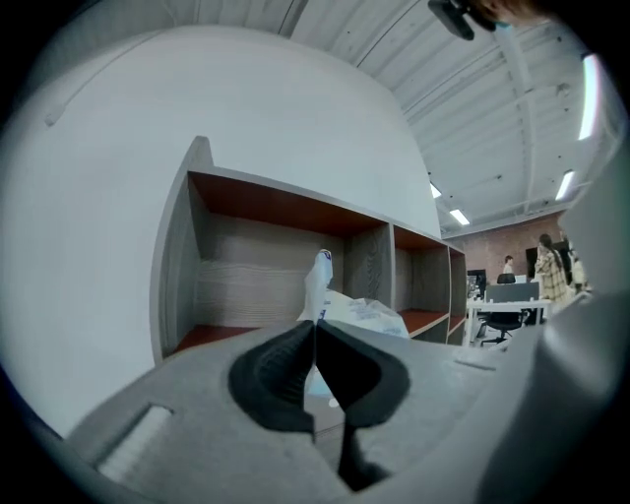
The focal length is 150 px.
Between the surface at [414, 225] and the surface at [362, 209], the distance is 0.455m.
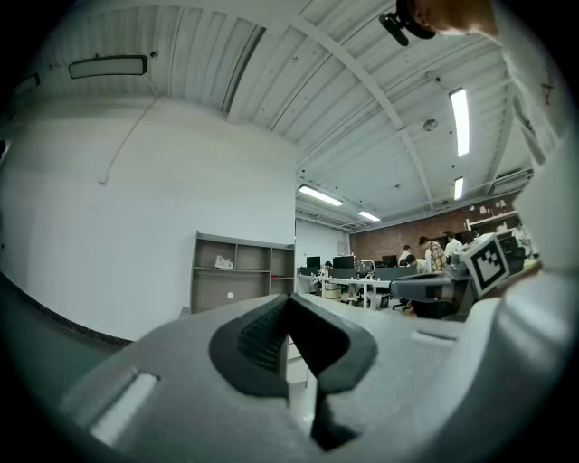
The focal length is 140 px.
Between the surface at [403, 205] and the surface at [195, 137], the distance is 5.455m.
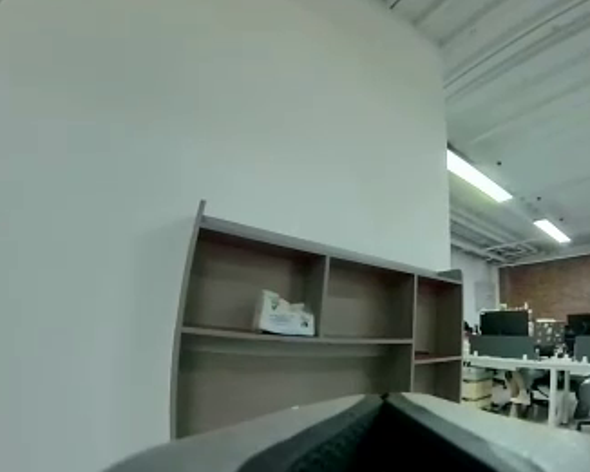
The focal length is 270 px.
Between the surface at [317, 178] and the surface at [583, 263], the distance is 5.644m.
